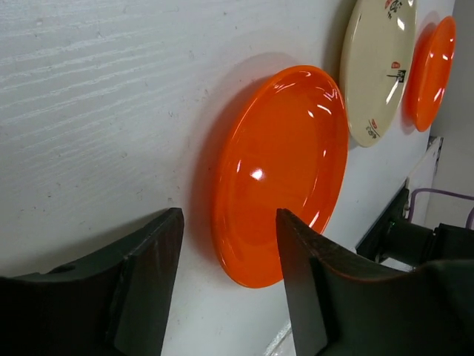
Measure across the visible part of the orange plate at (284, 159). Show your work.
True size ~ 14.4 cm
Edge pixels: (246, 285), (312, 66)
Apparent size = sqrt((312 - 246)**2 + (285 - 66)**2) = 229 px
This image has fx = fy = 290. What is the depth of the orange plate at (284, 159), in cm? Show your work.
Depth = focal length * true size / apparent size = 290 * 14.4 / 229 = 18.2 cm
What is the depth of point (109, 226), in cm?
12.5
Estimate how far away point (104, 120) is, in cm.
11.2
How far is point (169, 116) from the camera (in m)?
0.13
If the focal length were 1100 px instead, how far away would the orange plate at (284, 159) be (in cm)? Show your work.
Depth = focal length * true size / apparent size = 1100 * 14.4 / 229 = 69.2 cm
